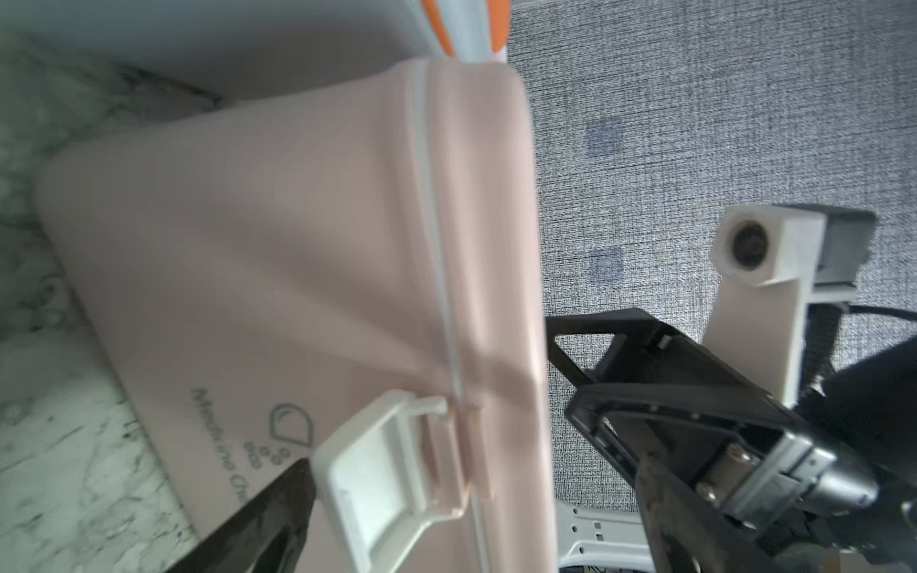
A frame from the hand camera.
Seen from the wrist camera, the white latch at (380, 494) is offset from the fingertips by 0.023 metres to the left.
